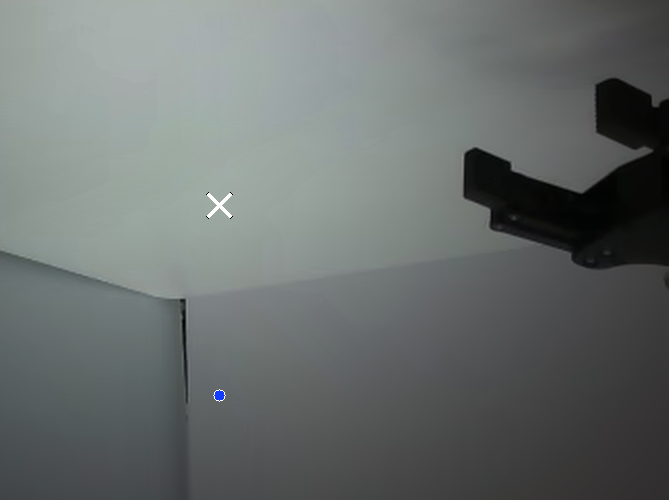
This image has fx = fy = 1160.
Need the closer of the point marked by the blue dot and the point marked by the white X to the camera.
The point marked by the white X is closer.

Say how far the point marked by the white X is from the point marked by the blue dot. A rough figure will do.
I get 28 cm.

